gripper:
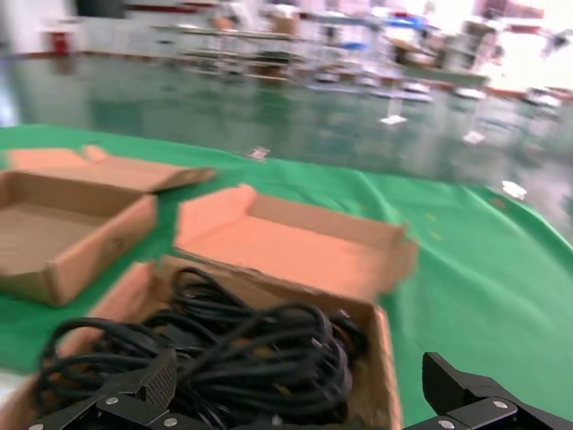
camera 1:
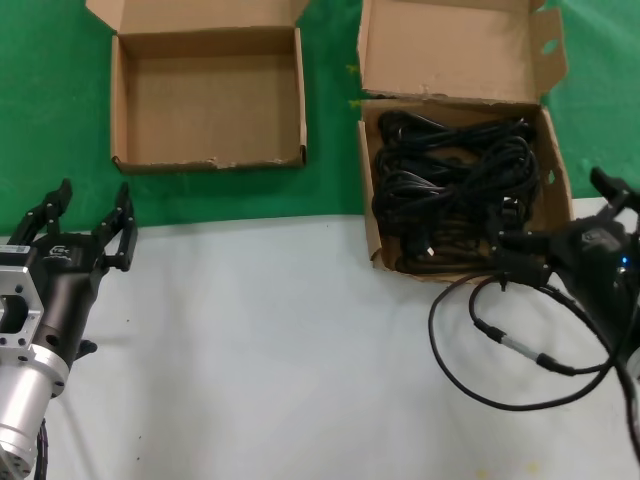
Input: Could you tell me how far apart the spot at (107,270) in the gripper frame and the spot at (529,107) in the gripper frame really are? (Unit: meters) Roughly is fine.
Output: 5.6 m
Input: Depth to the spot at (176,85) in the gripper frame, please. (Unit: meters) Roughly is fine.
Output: 5.0 m
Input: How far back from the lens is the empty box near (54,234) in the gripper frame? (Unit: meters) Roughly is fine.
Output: 0.5 m
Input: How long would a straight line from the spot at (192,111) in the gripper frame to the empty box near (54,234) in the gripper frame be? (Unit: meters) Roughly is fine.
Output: 3.9 m
